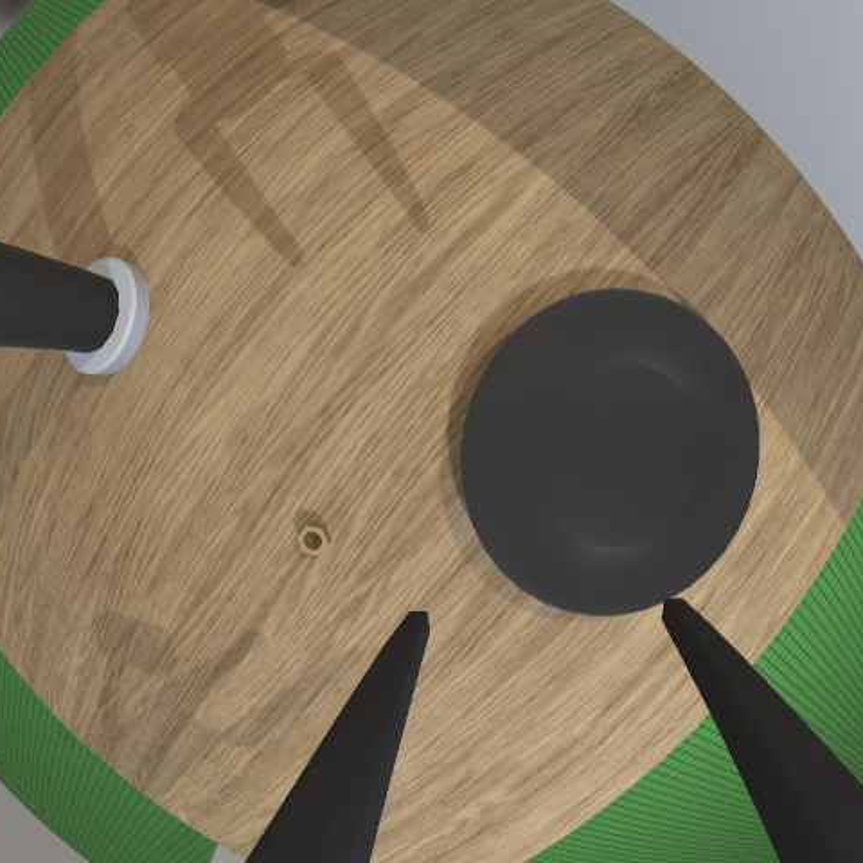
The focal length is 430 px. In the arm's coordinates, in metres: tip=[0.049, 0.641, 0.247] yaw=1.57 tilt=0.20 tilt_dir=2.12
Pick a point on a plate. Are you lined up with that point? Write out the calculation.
Plate: pixel (610, 452)
Going straight down, the gripper lands at: (487, 508)
Gap right in the picture ≈ 0.087 m
Gap up in the picture ≈ 0.029 m
Picture right, in the arm's axes = (cos(yaw), sin(yaw)) = (cos(1.57), sin(1.57)) = (0.001, 1.000)
Picture up, in the arm's axes = (-sin(yaw), cos(yaw)) = (-1.000, 0.001)
Move = gap right × picture right + gap up × picture up = 0.087 × (0.001, 1.000) + 0.029 × (-1.000, 0.001) = (-0.029, 0.087) m
Goal = tip + move = (0.049, 0.641) + (-0.029, 0.087) = (0.020, 0.728) m
Distance to move = √((-0.029)² + 0.087²) = 0.092 m
Lined up (within 0.02 m)? 0.092 ≥ 0.02, so no
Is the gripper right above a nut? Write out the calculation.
Nut: pixel (308, 543)
Going straight down, the gripper lands at: (487, 508)
Gap right in the picture ≈ -0.120 m
Gap up in the picture ≈ -0.021 m
Picture right, in the arm's axes = (cos(yaw), sin(yaw)) = (cos(1.57), sin(1.57)) = (0.001, 1.000)
Picture up, in the arm's axes = (-sin(yaw), cos(yaw)) = (-1.000, 0.001)
Move = gap right × picture right + gap up × picture up = -0.120 × (0.001, 1.000) + (-0.021) × (-1.000, 0.001) = (0.021, -0.120) m
Goal = tip + move = (0.049, 0.641) + (0.021, -0.120) = (0.070, 0.521) m
Distance to move = √(0.021² + (-0.120)²) = 0.122 m
Lined up (within 0.02 m)? 0.122 ≥ 0.02, so no
